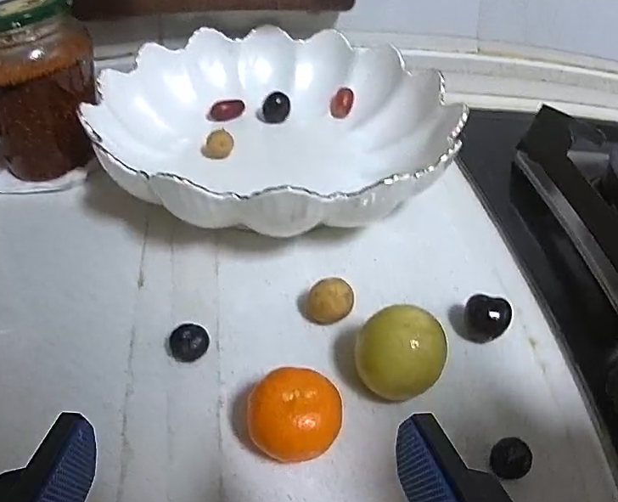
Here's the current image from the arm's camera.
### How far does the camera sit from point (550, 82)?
559mm, roughly.

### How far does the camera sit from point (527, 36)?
533mm, roughly.

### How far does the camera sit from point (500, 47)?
539mm, roughly.

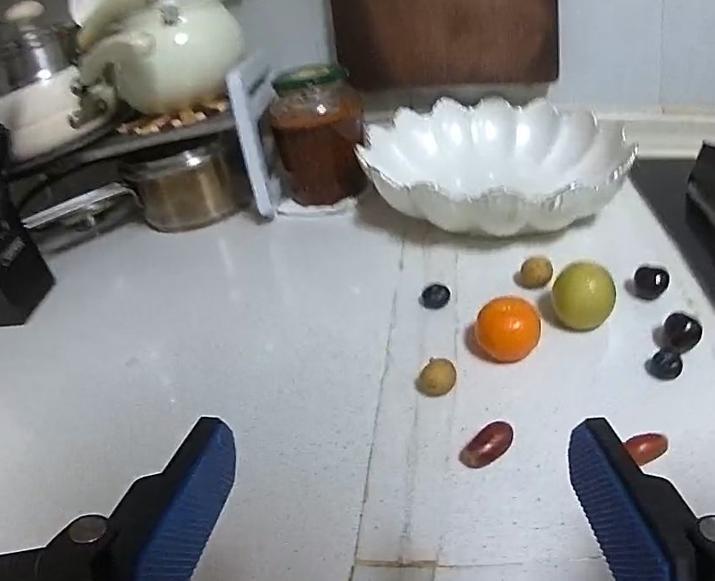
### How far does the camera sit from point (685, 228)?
433mm, roughly.

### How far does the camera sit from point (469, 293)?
412mm, roughly.

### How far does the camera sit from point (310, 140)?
526mm, roughly.

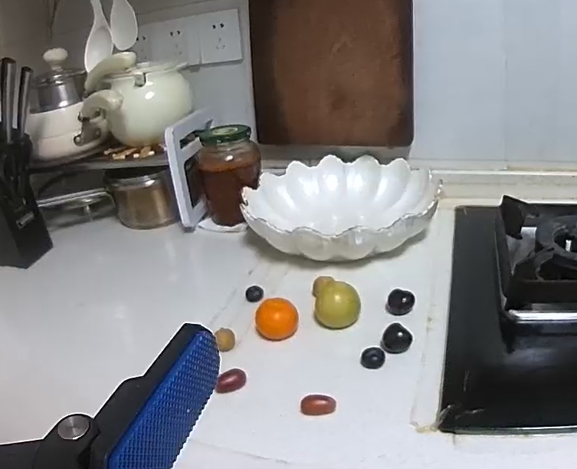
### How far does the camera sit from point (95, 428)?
81mm, roughly.

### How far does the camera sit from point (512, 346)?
405mm, roughly.

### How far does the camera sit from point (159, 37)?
820mm, roughly.

